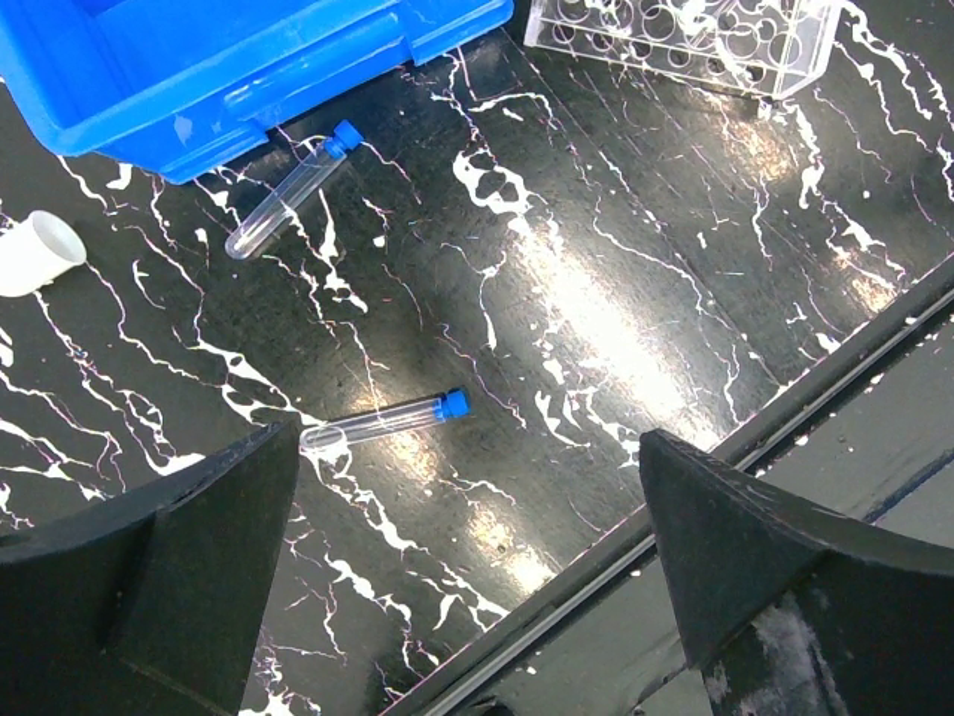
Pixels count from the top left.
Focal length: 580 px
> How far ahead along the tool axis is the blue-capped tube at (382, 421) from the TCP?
92 millimetres.
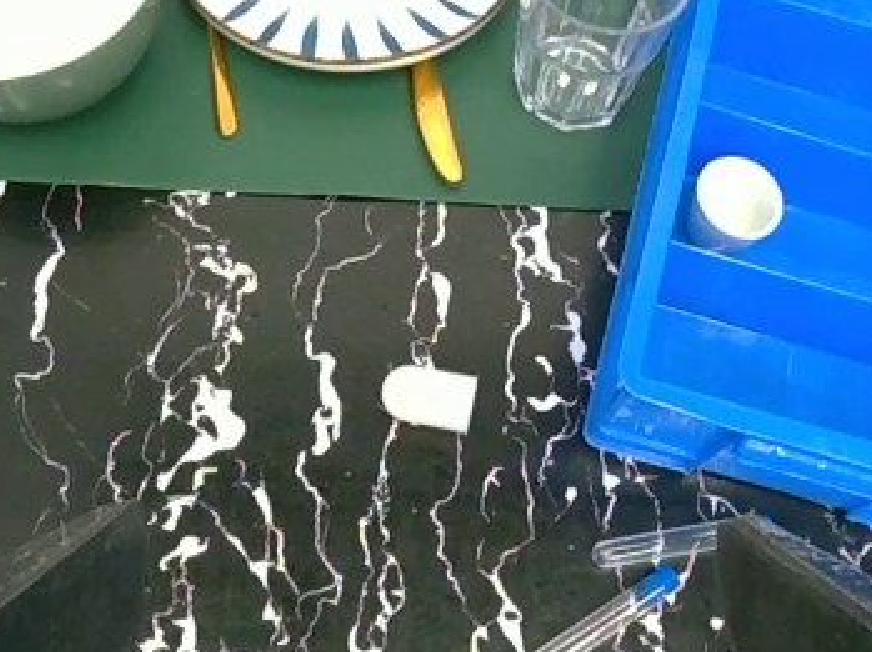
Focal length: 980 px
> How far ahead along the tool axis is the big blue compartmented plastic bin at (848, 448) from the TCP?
165 millimetres.
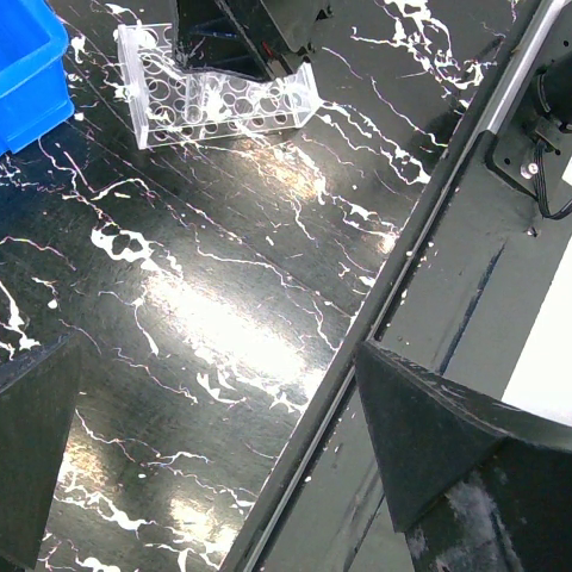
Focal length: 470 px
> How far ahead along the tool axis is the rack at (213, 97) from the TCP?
262 millimetres.
